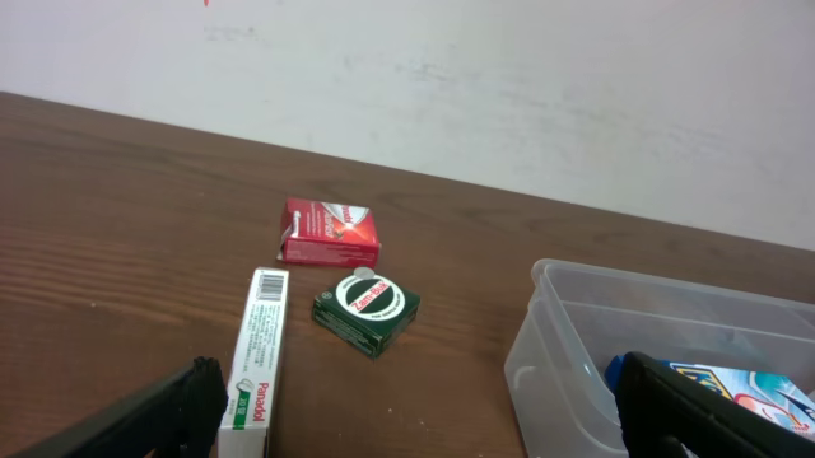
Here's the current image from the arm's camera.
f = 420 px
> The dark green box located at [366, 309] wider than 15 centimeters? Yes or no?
No.
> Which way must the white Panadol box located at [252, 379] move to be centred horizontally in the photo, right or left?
Right.
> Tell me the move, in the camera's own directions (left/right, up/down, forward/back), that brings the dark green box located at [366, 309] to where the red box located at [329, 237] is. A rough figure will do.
4 centimeters to the left / 5 centimeters up / 6 centimeters forward.
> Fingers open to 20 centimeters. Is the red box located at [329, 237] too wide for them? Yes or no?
No.
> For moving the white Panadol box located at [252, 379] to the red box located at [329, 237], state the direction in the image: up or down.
Up.
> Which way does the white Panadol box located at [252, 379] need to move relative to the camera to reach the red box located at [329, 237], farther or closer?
Farther.
